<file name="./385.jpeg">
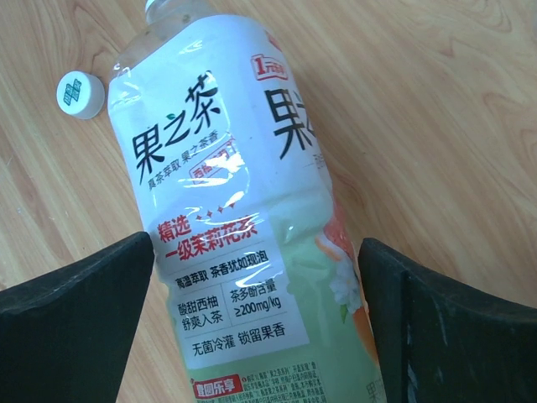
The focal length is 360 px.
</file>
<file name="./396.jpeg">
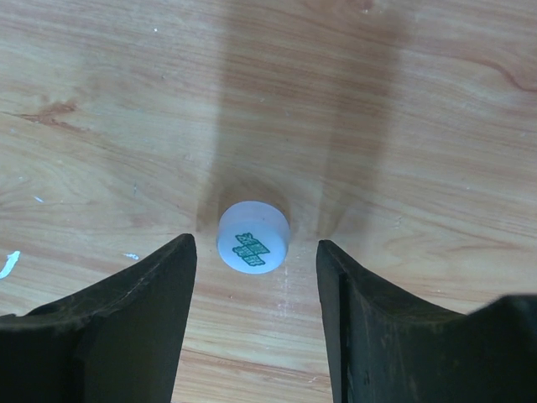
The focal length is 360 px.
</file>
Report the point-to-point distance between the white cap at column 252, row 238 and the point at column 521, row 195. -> Approx. 4.0 inches
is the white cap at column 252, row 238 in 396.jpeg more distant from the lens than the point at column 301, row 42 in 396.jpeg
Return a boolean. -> True
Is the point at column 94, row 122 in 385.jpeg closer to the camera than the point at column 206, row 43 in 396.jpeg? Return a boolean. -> False
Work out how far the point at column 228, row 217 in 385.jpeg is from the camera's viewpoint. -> Approx. 5.2 inches
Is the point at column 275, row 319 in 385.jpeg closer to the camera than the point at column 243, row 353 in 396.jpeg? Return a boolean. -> True
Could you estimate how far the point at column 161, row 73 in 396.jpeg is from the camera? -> Approx. 4.7 inches
